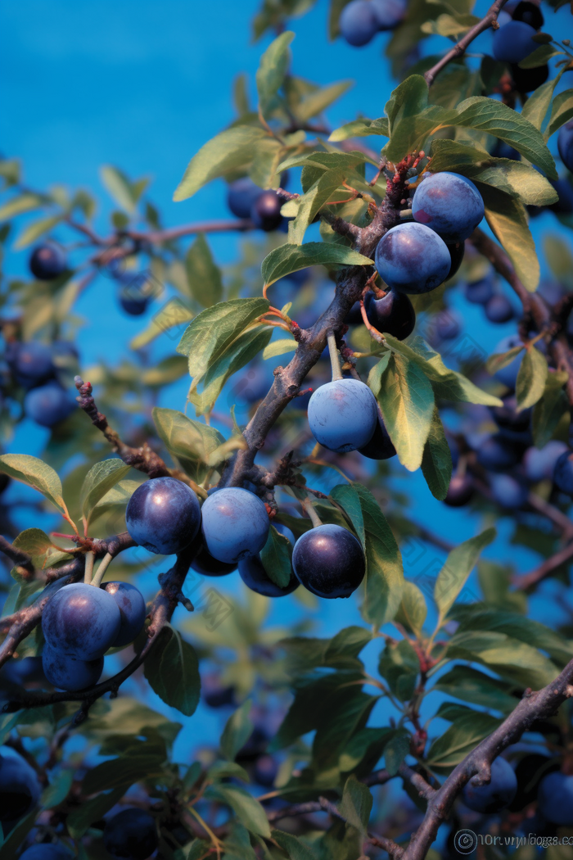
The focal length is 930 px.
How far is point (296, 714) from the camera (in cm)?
30.8
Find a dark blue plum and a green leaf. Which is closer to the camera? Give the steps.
Dark blue plum: pixel (163, 515), depth ≈ 22.4 cm
Green leaf: pixel (374, 552), depth ≈ 25.1 cm
Comparison: 22.4 < 25.1
Closer to the camera: dark blue plum
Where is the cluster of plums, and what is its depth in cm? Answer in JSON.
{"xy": [241, 537], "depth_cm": 22.8}
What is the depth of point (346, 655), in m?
0.307
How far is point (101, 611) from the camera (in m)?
0.220
